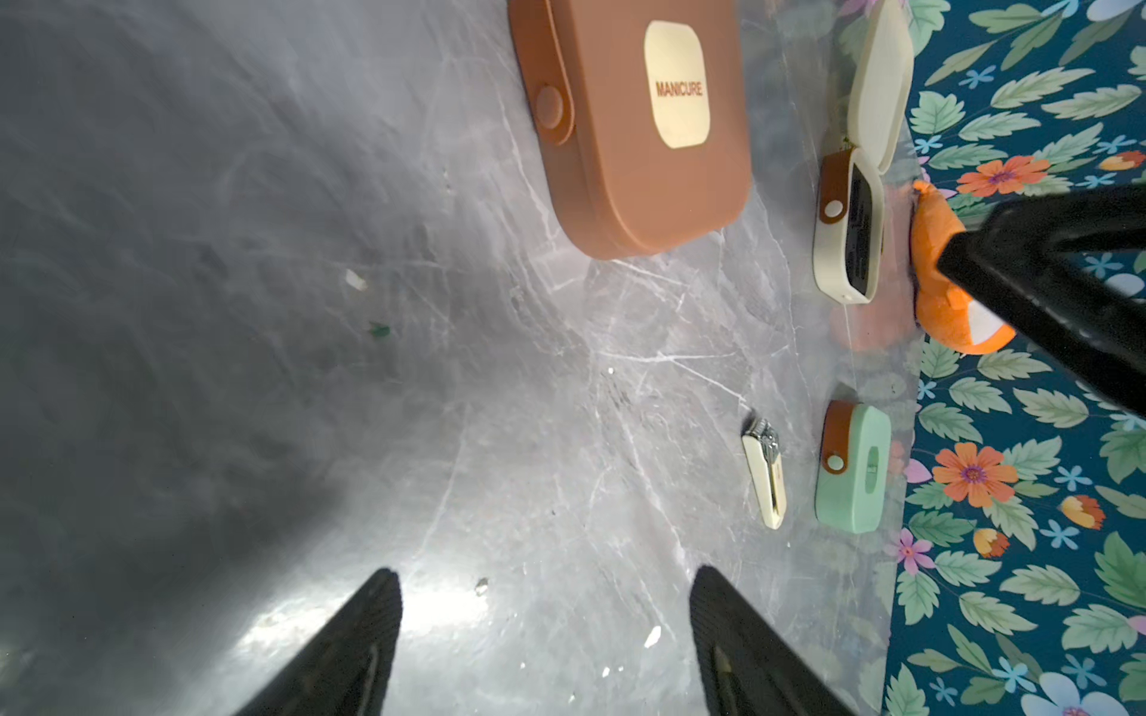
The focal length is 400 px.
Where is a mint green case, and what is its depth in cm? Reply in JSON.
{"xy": [849, 493], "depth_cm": 33.7}
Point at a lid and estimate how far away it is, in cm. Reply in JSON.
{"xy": [881, 88], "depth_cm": 33.8}
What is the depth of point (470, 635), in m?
0.137
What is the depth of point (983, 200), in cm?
61.9
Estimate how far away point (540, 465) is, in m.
0.153
